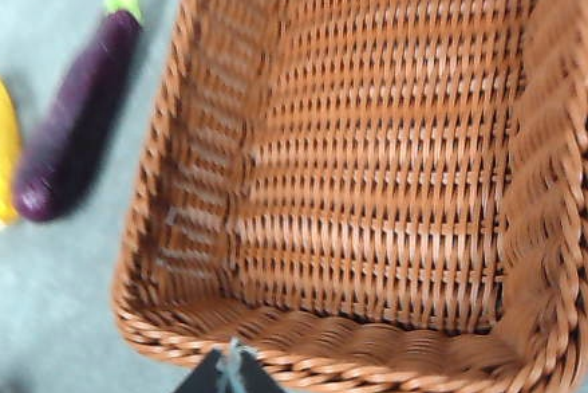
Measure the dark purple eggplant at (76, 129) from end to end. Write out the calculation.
Real size ≈ 14.9 cm
Edge pixels: (28, 217), (140, 16)
Size in pixels = √((140 − 28)² + (217 − 16)²) = 230 px
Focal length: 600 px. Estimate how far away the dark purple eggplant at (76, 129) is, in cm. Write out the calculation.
Distance from the camera = focal length × real size ÷ size in pixels = 600 × 14.9 ÷ 230 = 38.9 cm
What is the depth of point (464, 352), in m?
0.235
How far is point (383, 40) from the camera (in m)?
0.309
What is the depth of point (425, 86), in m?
0.294
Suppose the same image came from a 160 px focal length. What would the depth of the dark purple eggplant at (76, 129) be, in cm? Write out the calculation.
Distance from the camera = focal length × real size ÷ size in pixels = 160 × 14.9 ÷ 230 = 10.4 cm
